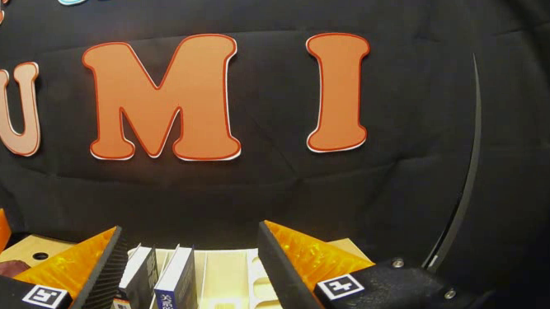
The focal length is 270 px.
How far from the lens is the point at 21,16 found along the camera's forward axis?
0.354 metres

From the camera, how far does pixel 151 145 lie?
1.707ft

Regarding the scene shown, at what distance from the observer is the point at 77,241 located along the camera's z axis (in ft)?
2.044

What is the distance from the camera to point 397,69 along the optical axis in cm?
58.9

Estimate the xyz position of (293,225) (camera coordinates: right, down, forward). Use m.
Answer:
(0.061, 0.217, 0.708)

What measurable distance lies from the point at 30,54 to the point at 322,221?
0.926 metres

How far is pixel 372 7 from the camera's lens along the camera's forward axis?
20.82 inches

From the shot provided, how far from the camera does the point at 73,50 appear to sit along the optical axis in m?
0.419

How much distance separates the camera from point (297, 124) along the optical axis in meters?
0.570

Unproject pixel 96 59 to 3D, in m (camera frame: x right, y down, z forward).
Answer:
(-0.367, -0.225, 0.434)

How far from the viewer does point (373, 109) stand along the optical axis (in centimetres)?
60.7

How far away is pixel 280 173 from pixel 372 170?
261 mm

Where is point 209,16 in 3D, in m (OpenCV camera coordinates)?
(-0.117, -0.321, 0.466)

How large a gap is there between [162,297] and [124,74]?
481 millimetres

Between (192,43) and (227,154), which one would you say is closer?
(192,43)

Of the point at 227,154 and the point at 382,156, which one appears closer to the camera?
the point at 227,154

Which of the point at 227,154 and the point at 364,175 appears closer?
the point at 227,154

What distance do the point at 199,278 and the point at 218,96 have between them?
0.438 metres

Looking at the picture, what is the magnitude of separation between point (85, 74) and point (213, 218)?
0.498 m

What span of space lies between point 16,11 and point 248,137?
73.6cm

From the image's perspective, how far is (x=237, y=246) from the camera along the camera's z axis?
0.715m
